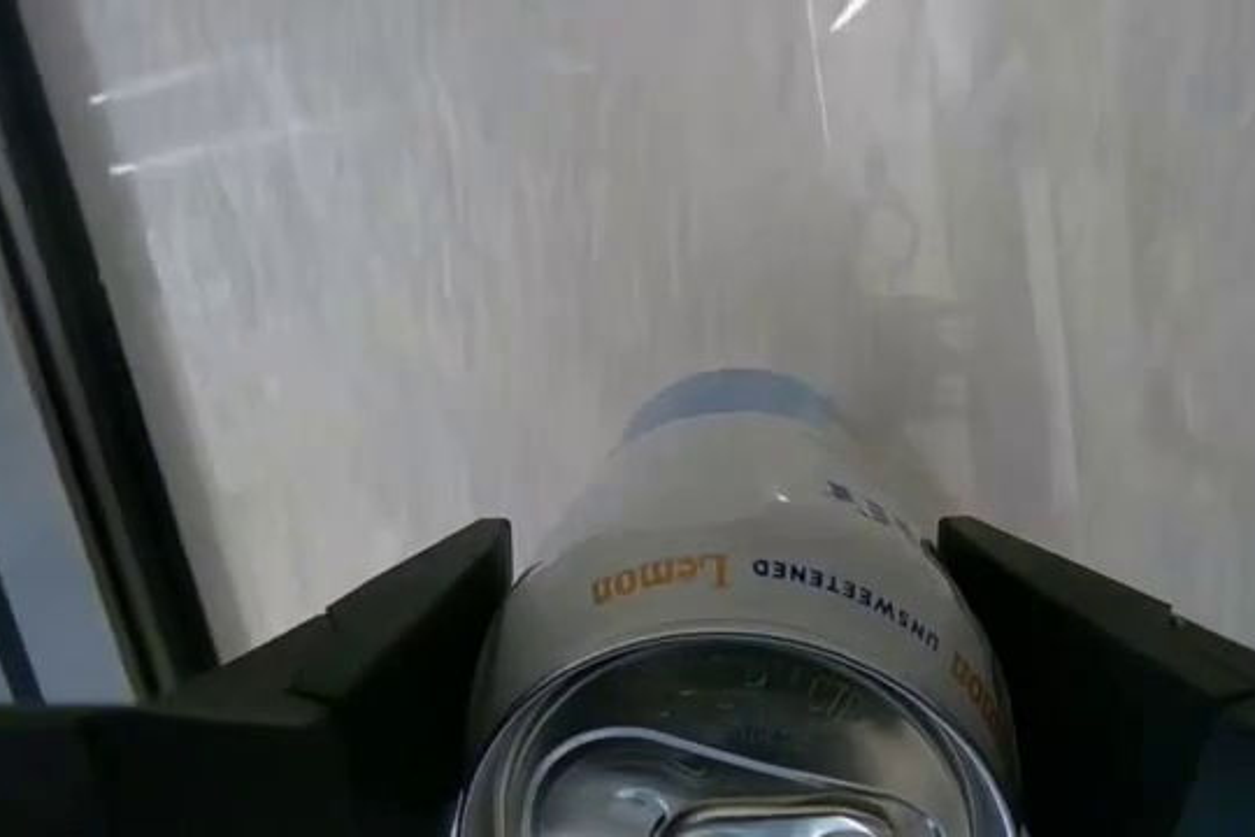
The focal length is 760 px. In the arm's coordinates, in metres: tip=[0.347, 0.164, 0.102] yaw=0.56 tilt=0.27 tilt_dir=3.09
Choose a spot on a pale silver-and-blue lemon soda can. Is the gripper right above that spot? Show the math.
Pale silver-and-blue lemon soda can: at (754, 628)
Spot straight below the gripper: (735, 557)
Offset right in the image ≈ 0.008 m
Offset up in the image ≈ 0.007 m (measured parallel to the ground, though from here the point appears below the landing spot)
Image right, in the arm's axes = (cos(yaw), sin(yaw)) = (cos(0.56), sin(0.56)) = (0.847, 0.531)
Image up, in the arm's axes = (-sin(yaw), cos(yaw)) = (-0.531, 0.847)
Move = offset right × image right + offset up × image up = 0.008 × (0.847, 0.531) + 0.007 × (-0.531, 0.847) = (0.003, 0.010) m
New position = tip + move = (0.347, 0.164) + (0.003, 0.010) = (0.350, 0.174) m
Distance to move = √(0.003² + 0.010²) = 0.010 m
Lined up (within 0.02 m)? 0.010 < 0.02, so yes
